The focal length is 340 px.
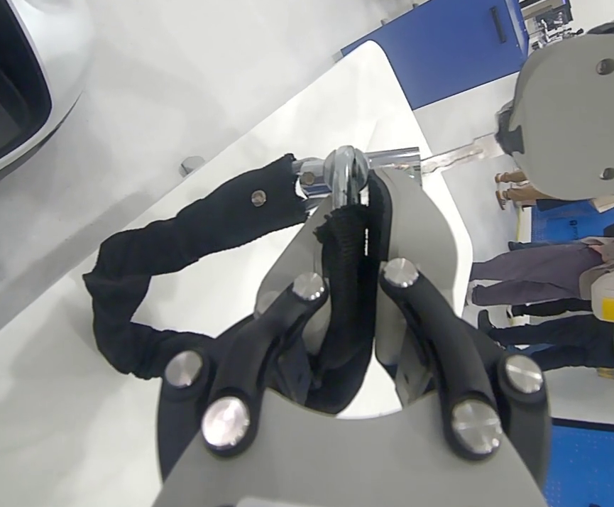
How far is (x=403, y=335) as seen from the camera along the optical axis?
0.089 meters

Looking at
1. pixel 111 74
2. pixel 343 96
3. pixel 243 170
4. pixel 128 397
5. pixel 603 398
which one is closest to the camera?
pixel 128 397

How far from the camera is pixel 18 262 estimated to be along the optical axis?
0.738m

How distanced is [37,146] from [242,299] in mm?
503

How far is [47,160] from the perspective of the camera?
0.770 m

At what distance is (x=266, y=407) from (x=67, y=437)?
257mm

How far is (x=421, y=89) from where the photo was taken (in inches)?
59.74

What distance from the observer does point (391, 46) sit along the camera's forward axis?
144.1 cm

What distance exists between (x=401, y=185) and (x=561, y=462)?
324.5 centimetres

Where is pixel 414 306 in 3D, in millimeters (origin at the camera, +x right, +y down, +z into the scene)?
(27, 13, 83)

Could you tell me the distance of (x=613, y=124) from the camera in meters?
0.097

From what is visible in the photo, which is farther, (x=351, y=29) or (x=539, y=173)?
(x=351, y=29)

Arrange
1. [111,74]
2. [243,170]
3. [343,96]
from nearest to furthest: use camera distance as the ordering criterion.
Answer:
[243,170]
[343,96]
[111,74]

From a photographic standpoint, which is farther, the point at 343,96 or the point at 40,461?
the point at 343,96

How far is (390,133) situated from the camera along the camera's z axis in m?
0.566

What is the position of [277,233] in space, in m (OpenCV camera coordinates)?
(-0.027, -0.022, 0.399)

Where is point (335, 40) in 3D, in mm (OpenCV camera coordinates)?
(159, -1106, 1618)

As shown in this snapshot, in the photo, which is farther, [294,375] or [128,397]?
[128,397]

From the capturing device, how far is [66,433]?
0.254 metres

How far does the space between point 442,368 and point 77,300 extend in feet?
0.881

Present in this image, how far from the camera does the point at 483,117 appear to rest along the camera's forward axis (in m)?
3.385

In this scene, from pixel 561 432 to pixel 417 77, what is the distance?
2.751 m

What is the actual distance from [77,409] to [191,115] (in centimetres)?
96.0
